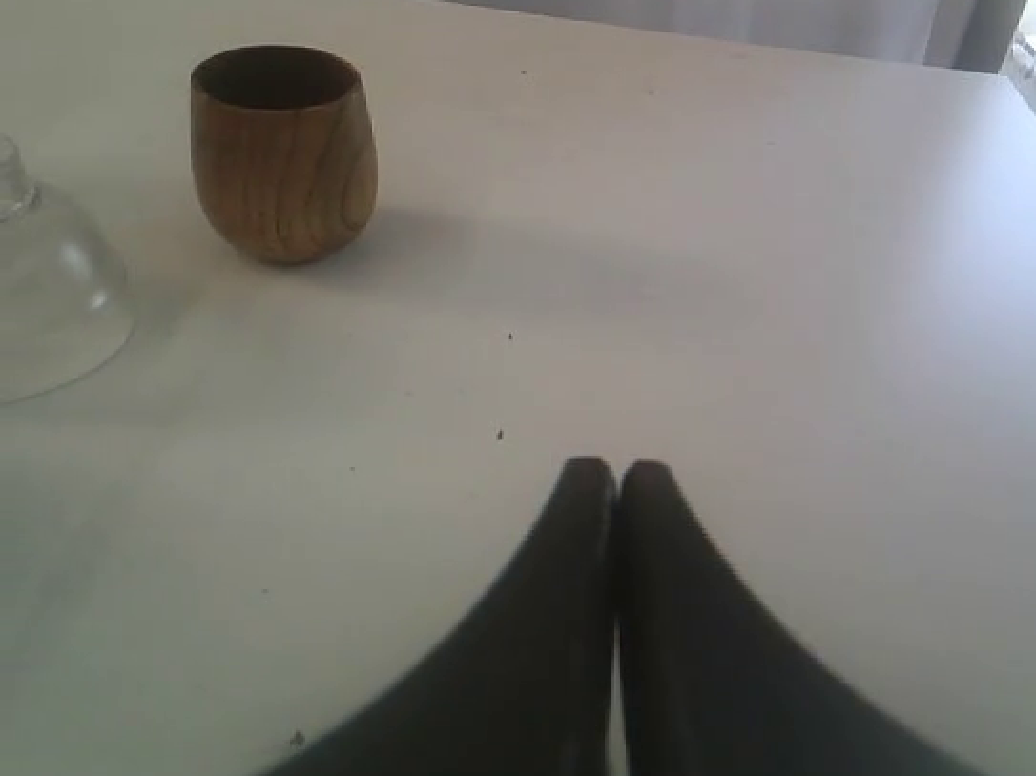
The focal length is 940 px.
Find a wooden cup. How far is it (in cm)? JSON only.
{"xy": [281, 130], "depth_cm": 37.0}
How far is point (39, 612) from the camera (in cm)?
27.6
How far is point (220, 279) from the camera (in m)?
0.411
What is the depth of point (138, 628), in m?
0.276
